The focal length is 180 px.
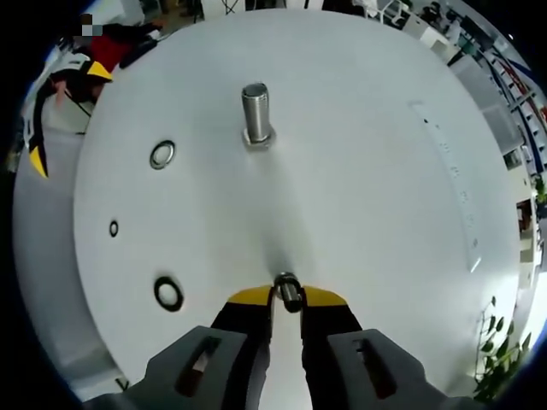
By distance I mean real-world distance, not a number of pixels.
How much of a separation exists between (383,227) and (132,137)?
0.314m

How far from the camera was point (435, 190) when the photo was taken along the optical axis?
0.169m

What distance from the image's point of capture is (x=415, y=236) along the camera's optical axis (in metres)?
0.156

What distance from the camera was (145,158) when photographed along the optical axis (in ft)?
0.519

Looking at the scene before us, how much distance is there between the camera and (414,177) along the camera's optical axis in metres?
0.170

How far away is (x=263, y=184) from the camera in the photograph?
0.158 m

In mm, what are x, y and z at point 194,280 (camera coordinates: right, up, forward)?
(-75, -63, 138)

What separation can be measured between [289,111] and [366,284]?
192 mm

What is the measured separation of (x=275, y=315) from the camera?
13.5 cm

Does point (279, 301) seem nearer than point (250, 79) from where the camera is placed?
Yes

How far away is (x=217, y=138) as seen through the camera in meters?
0.165

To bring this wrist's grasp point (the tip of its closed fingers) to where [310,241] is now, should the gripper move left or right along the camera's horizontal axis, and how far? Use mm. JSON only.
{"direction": "right", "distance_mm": 22}

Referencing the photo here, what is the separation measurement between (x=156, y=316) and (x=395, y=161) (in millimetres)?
305

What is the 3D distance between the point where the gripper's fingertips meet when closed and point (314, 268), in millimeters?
34

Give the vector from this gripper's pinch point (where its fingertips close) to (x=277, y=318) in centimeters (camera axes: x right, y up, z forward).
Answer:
(-0.6, -3.2, 1.0)

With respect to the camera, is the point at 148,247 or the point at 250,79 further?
the point at 250,79

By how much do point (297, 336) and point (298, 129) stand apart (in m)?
0.199

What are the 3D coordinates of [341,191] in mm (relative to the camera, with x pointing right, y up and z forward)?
(56, 16, 160)

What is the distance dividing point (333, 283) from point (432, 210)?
0.152 metres

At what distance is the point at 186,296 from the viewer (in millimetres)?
134

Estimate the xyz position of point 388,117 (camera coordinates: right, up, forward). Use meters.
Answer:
(0.142, 0.120, 0.185)

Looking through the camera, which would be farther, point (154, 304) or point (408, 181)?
point (408, 181)

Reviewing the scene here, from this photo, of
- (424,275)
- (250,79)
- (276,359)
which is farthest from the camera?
(250,79)

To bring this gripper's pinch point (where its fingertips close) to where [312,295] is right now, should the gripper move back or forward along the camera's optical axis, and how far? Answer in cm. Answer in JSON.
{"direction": "back", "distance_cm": 3.5}

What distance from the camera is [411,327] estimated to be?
134mm

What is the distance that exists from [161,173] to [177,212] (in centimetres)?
4.8

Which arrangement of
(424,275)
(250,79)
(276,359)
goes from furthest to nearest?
1. (250,79)
2. (424,275)
3. (276,359)
